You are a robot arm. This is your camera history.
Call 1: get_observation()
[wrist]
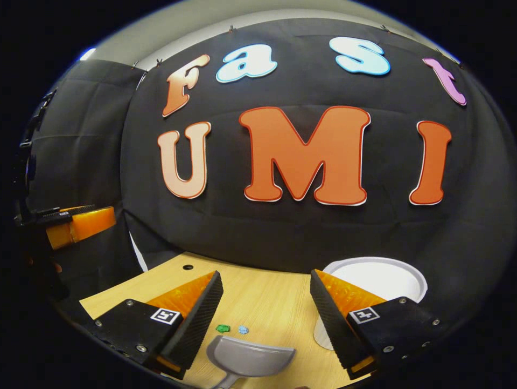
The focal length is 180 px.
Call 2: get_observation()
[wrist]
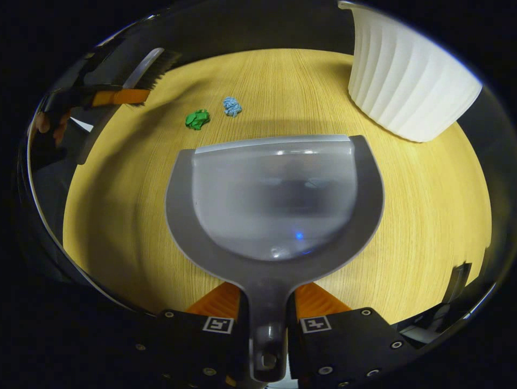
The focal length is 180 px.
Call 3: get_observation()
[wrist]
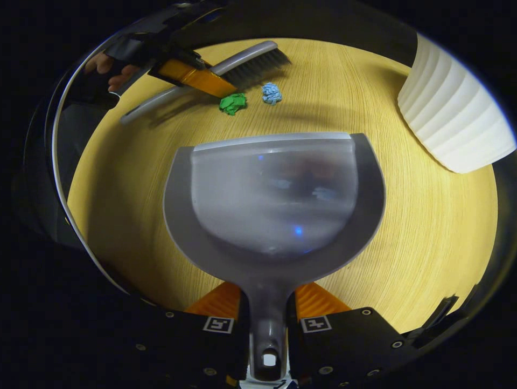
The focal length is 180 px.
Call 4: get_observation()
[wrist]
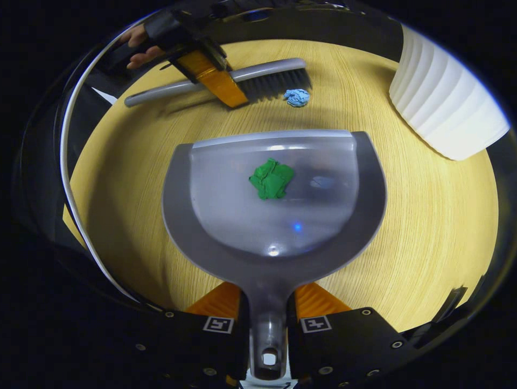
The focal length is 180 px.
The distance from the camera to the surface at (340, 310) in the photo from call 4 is 3 inches.
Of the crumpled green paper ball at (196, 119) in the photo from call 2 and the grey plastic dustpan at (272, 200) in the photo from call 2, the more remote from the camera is the crumpled green paper ball.
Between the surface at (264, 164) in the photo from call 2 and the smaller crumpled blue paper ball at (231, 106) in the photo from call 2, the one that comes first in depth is the surface at (264, 164) in the photo from call 2.
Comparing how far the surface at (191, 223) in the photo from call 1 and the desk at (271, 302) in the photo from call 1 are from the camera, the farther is the surface at (191, 223) in the photo from call 1.
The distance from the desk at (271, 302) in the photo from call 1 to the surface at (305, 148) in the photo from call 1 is 19 inches.
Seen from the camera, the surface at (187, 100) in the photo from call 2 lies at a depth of 10 inches.
